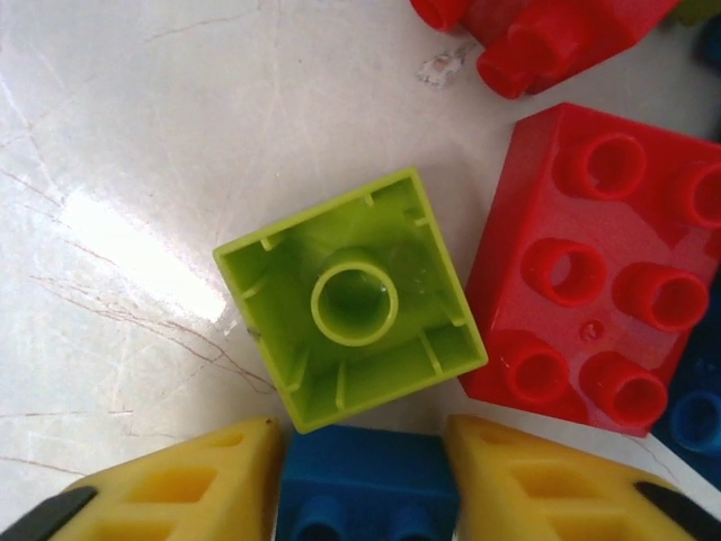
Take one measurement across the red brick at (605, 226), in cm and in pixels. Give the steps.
True span ≈ 4.7 cm
Edges: (552, 415), (635, 122)
Span in the image = sqrt((635 - 552)^2 + (415 - 122)^2) = 305 px
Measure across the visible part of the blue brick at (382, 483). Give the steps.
True span ≈ 3.1 cm
Edges: (281, 483), (454, 483)
Span in the image = 454 - 281 = 173 px
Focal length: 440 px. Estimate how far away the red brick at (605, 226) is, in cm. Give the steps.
Distance = focal length * true span / span in the image = 440 * 4.7 / 305 = 6.8 cm
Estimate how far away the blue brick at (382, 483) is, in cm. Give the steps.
Distance = focal length * true span / span in the image = 440 * 3.1 / 173 = 7.9 cm
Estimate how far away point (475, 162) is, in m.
0.08
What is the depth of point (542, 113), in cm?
7.1
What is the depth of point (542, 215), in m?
0.07
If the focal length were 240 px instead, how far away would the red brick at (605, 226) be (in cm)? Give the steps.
Distance = focal length * true span / span in the image = 240 * 4.7 / 305 = 3.7 cm
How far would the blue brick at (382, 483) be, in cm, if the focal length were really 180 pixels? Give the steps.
Distance = focal length * true span / span in the image = 180 * 3.1 / 173 = 3.2 cm
